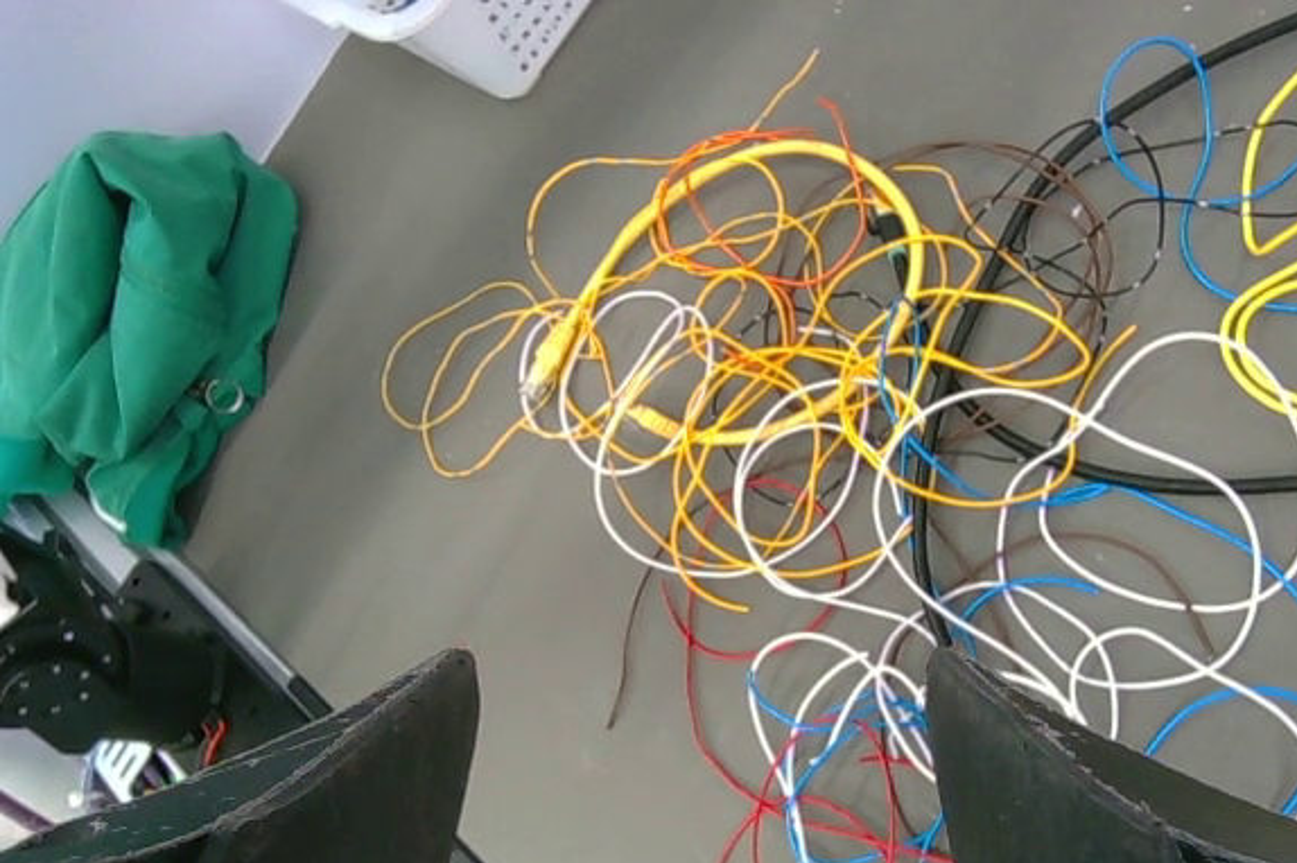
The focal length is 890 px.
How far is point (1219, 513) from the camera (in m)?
0.341
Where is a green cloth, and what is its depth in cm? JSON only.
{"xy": [148, 258], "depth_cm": 47.4}
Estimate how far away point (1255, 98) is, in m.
0.372
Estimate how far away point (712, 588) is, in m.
0.411
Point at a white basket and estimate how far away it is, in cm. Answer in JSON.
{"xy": [493, 44], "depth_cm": 48.3}
